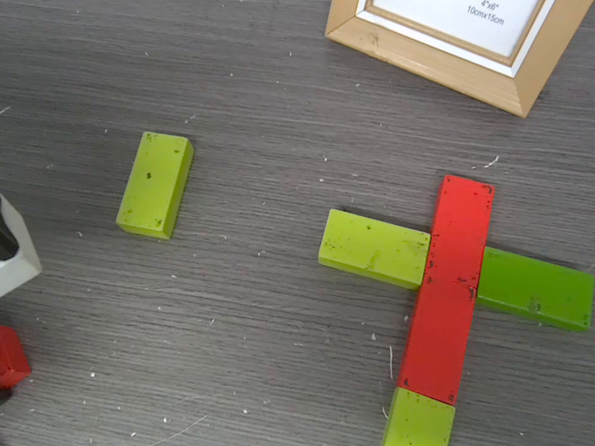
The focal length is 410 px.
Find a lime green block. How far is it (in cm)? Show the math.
Pixel: (150, 202)
Opposite edges: (142, 234), (168, 135)
Size in the image = sqrt((168 - 142)**2 + (234 - 135)**2) = 102 px
True size ~ 6.1 cm
Distance from the camera = focal length * true size / size in the image = 410 * 6.1 / 102 = 24.5 cm
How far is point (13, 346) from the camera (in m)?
0.232
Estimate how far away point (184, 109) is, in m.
0.283
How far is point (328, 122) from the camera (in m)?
0.272
